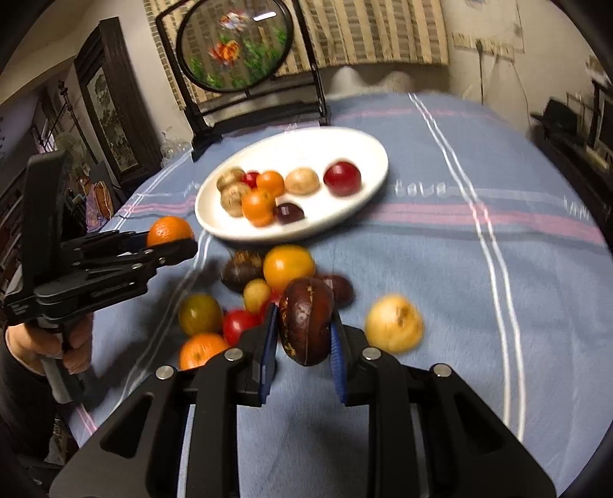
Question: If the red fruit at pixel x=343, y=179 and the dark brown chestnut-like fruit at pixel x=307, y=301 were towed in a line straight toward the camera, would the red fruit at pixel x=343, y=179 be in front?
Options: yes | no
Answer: no

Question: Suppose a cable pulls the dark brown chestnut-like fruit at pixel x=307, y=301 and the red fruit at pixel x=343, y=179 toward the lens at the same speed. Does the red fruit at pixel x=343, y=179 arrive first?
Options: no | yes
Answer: no

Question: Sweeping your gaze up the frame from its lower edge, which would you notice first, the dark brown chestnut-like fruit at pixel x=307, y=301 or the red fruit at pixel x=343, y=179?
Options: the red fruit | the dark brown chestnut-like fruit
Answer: the dark brown chestnut-like fruit

